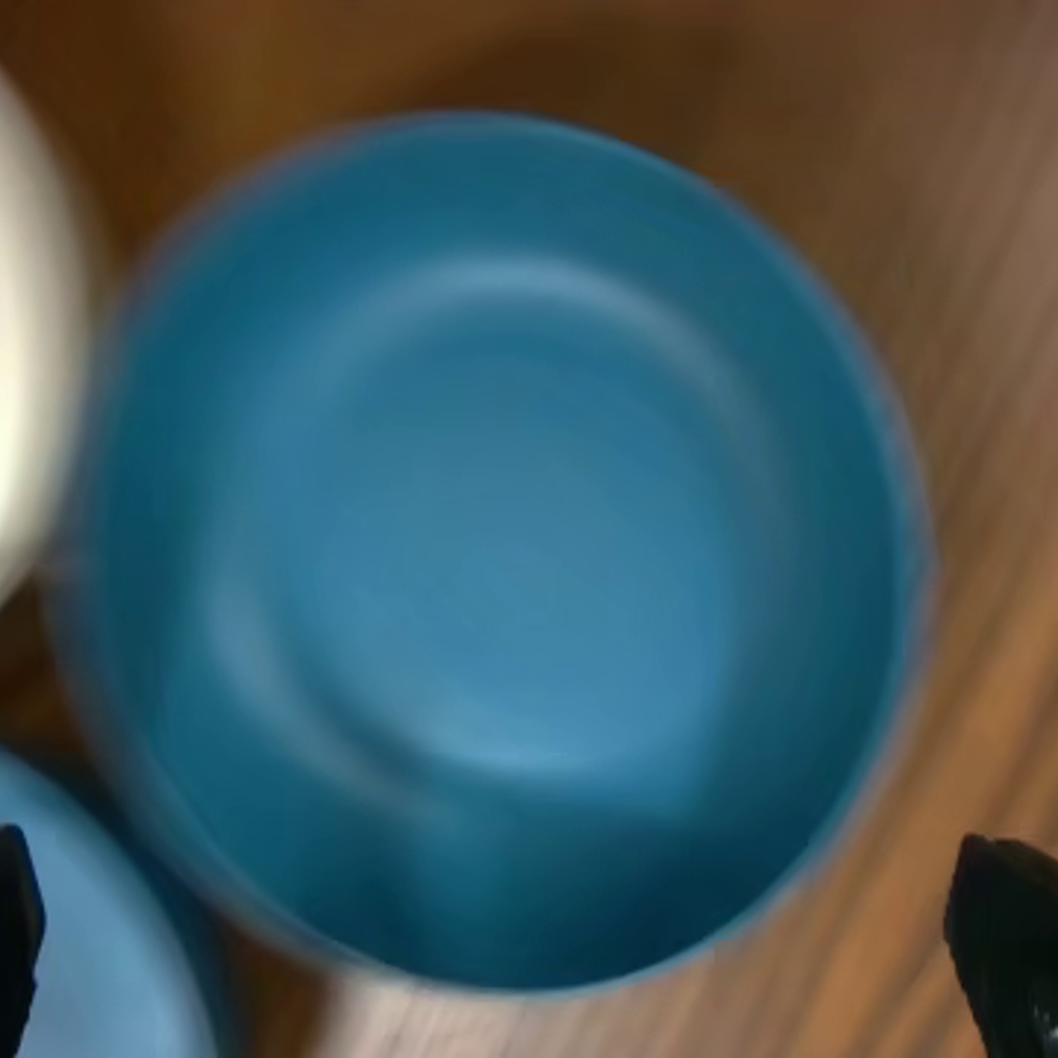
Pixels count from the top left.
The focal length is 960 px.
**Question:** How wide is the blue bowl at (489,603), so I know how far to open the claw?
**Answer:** Width-wise, the blue bowl at (489,603) comes in at 202 millimetres.

